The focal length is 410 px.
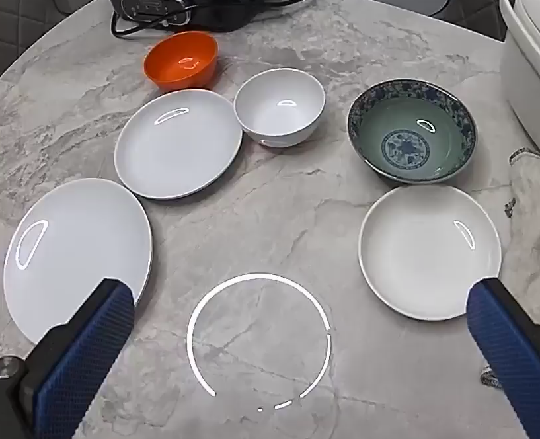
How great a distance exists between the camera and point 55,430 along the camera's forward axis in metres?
0.072

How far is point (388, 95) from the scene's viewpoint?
1.480ft

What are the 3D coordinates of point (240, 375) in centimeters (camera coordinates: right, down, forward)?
(-3.0, 14.9, 36.7)

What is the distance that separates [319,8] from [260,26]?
0.107 metres

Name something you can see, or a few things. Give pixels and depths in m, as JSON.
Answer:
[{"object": "small white plate", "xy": [429, 249], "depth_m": 0.396}]

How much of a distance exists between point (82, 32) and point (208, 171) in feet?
1.580

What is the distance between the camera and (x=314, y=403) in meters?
0.345

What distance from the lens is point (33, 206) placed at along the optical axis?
470mm

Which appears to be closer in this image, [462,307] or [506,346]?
[506,346]

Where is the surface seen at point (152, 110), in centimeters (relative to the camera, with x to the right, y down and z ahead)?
(-16.4, -14.6, 52.7)

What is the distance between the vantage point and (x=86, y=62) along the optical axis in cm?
63.5

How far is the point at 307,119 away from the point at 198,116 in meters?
0.149

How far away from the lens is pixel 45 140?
0.558 m

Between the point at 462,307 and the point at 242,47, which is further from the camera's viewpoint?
the point at 242,47

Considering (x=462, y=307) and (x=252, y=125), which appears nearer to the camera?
(x=462, y=307)

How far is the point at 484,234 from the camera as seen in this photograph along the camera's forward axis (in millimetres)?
390

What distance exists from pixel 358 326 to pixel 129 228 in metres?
0.280

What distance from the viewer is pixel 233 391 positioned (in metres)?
0.360
